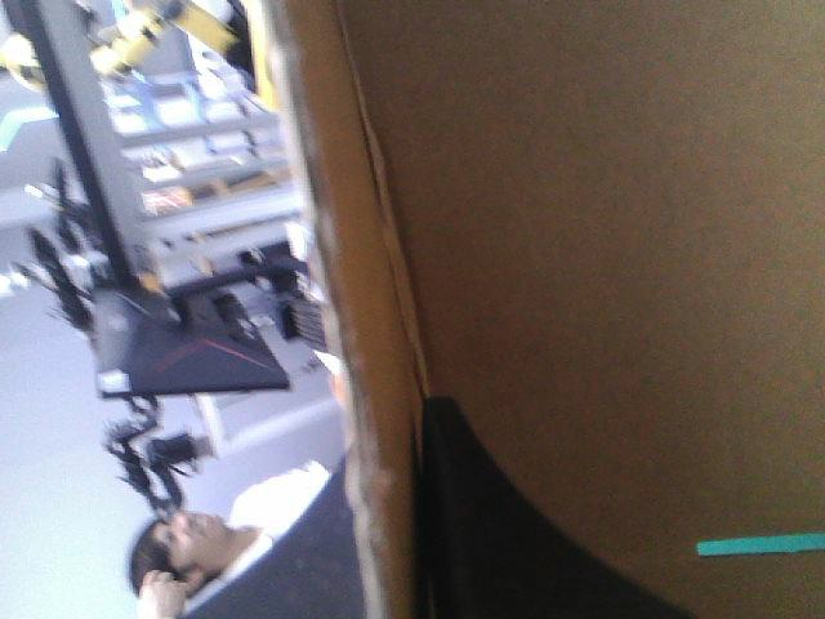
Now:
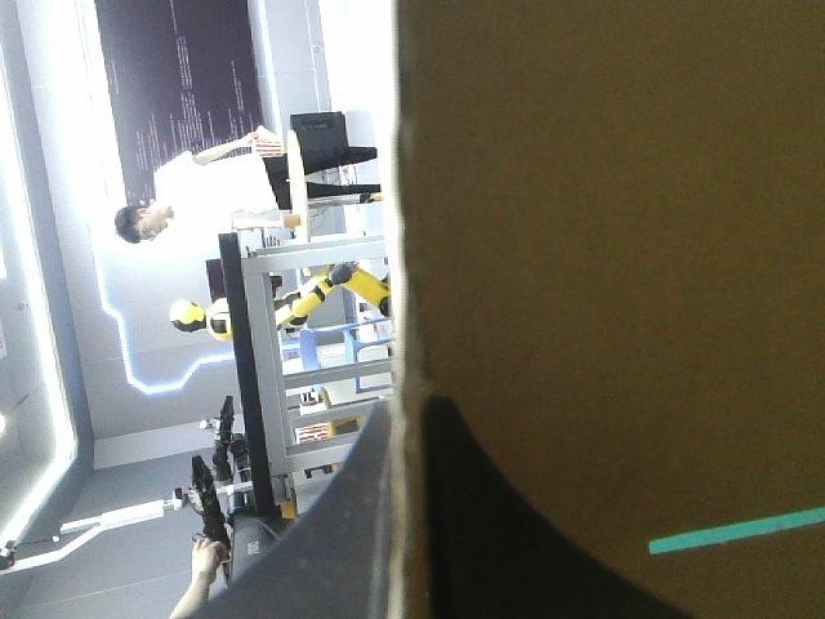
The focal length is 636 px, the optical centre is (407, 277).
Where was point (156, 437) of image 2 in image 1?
out of view
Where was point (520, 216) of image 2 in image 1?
out of view
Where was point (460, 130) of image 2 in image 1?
out of view
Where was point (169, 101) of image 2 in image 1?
out of view
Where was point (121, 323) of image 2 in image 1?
out of view
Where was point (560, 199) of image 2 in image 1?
out of view
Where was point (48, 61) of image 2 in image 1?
out of view
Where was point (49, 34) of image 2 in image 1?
out of view
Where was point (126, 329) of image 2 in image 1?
out of view
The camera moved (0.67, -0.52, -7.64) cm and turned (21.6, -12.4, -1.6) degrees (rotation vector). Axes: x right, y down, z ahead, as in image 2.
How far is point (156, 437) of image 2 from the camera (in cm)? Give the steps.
In image 1: out of view, so can't triangulate
Depth: about 444.5 cm
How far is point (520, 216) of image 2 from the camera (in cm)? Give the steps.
In image 1: out of view, so can't triangulate
Depth: about 14.5 cm
